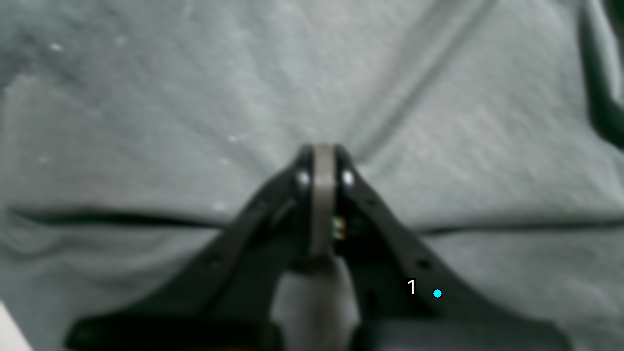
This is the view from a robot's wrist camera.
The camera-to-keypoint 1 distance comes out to 0.054 m.
